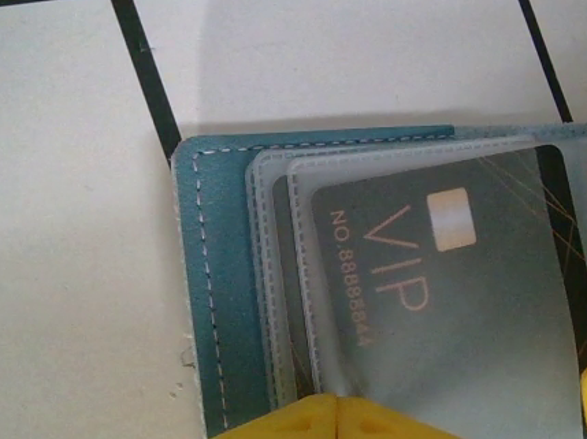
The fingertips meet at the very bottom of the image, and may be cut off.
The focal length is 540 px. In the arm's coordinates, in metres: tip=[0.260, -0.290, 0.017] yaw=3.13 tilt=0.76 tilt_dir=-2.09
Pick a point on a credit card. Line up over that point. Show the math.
Credit card: pixel (438, 308)
Going straight down, the gripper lands at: (311, 417)
Gap right in the picture ≈ 0.017 m
Gap up in the picture ≈ 0.020 m
Picture right, in the arm's axes = (cos(yaw), sin(yaw)) = (cos(3.13), sin(3.13)) = (-1.000, 0.012)
Picture up, in the arm's axes = (-sin(yaw), cos(yaw)) = (-0.012, -1.000)
Move = gap right · picture right + gap up · picture up = 0.017 · (-1.000, 0.012) + 0.020 · (-0.012, -1.000) = (-0.017, -0.020) m
Target = tip + move = (0.260, -0.290) + (-0.017, -0.020) = (0.243, -0.310) m
Length of the move = √((-0.017)² + (-0.020)²) = 0.026 m
Lined up before the move (within 0.02 m)? 0.026 ≥ 0.02, so no
